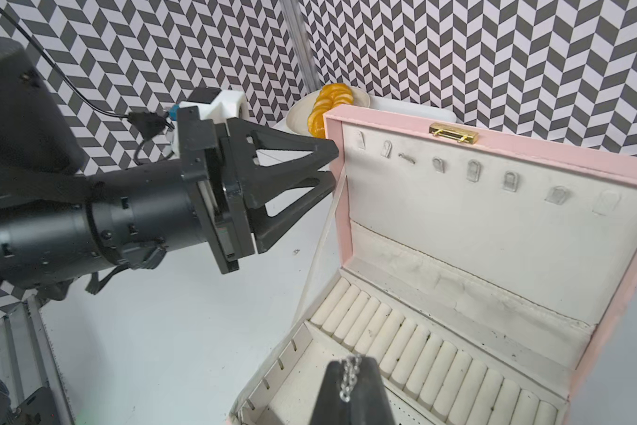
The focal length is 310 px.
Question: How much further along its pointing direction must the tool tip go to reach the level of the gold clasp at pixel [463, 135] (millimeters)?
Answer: 141 mm

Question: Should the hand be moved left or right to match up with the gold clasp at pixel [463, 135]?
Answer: right

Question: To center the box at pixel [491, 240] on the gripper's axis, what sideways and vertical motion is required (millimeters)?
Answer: 124 mm to the right, 57 mm down

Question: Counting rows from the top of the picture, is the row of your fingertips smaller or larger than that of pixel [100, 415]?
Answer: smaller

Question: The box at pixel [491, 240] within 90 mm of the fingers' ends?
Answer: no

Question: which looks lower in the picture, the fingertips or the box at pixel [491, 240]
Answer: the fingertips

